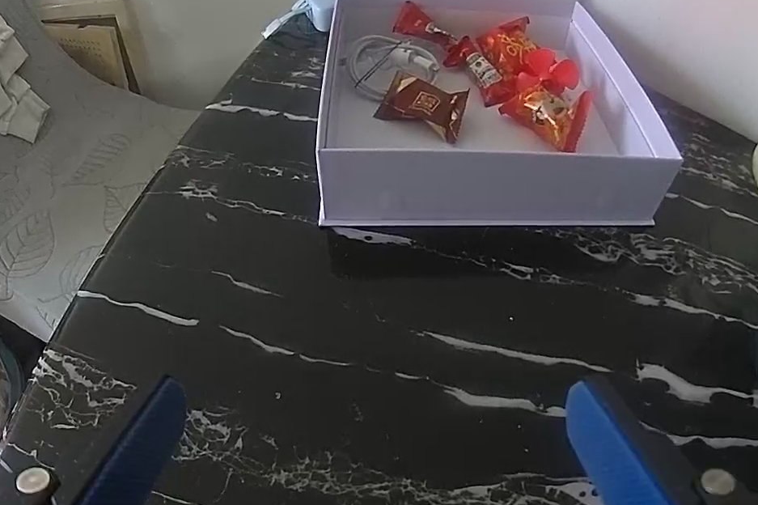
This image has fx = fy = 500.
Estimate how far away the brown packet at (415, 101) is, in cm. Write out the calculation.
Actual size ≈ 6.0 cm
Edge pixels: (386, 91), (463, 118)
Size in the image = √((463 - 386)² + (118 - 91)²) = 82 px
Depth = focal length × actual size / size in the image = 500 × 6.0 / 82 = 36.6 cm
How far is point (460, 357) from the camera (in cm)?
24.7
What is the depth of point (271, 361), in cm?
24.4
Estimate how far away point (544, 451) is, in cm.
21.2
